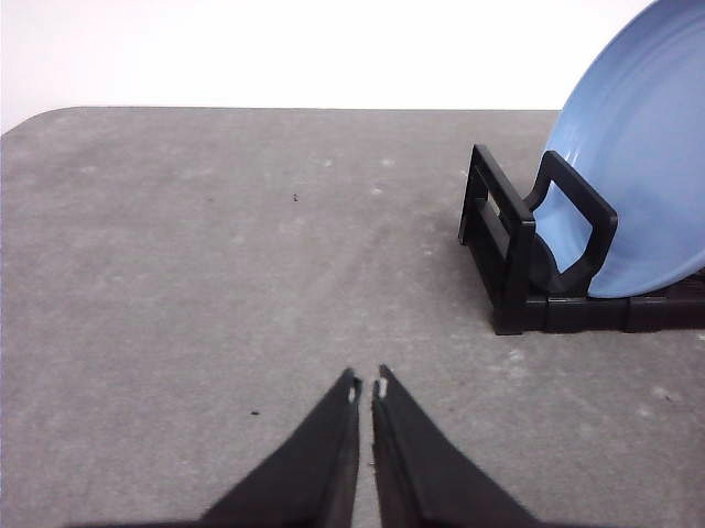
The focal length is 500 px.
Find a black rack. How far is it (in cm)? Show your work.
Pixel: (532, 296)
Edge pixels: (581, 178), (581, 330)
Apparent size = 330 - 178 = 152 px
Real size ≈ 9.5 cm
Distance = focal length * real size / apparent size = 500 * 9.5 / 152 = 31.2 cm
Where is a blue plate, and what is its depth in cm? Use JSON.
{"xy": [630, 125], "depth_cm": 35.6}
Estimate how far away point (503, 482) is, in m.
0.227
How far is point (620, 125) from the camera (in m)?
0.365
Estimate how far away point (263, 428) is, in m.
0.248
